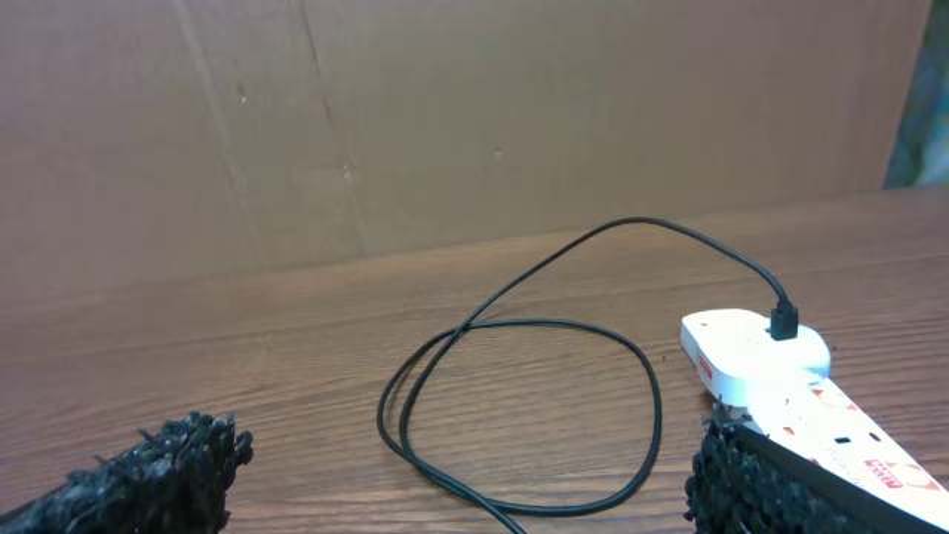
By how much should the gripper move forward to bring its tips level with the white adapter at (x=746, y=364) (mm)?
Approx. 166 mm.

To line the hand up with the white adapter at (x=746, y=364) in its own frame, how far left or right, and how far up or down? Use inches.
It's 6.5 in right and 4.0 in down in the gripper's frame.

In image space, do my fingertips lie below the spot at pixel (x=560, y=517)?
No.

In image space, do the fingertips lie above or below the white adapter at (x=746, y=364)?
In the picture, the fingertips are below the white adapter at (x=746, y=364).

